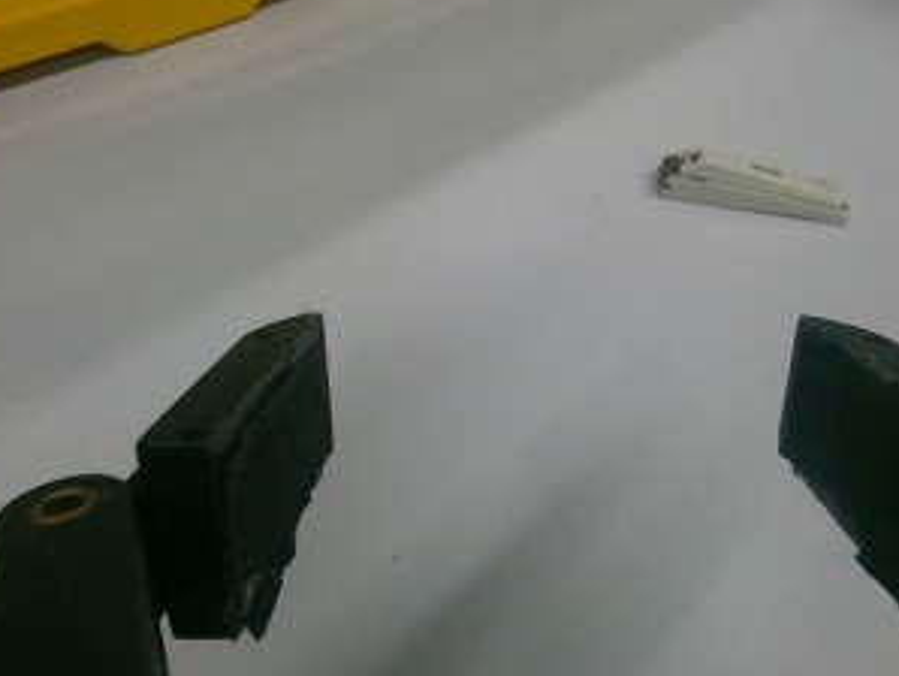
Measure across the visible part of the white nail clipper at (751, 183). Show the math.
Real span ≈ 6.9 cm
Opposite edges: (661, 170), (846, 197)
Apparent span = sqrt((846 - 661)^2 + (197 - 170)^2) = 187 px
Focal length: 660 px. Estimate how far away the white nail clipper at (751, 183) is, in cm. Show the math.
Depth = focal length * real span / apparent span = 660 * 6.9 / 187 = 24.4 cm
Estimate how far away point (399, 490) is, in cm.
16.4
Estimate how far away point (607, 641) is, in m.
0.150
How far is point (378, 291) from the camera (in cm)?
19.7
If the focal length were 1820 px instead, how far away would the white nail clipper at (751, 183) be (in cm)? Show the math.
Depth = focal length * real span / apparent span = 1820 * 6.9 / 187 = 67.2 cm
